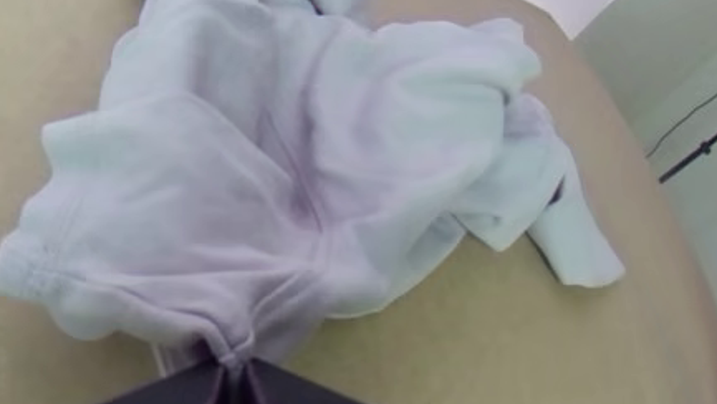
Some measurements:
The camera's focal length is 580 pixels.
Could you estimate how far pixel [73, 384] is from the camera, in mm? 173
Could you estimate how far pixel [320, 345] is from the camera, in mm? 247
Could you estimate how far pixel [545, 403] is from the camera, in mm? 325
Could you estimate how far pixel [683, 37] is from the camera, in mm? 1435
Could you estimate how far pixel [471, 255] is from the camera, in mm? 350
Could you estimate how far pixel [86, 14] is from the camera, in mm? 268
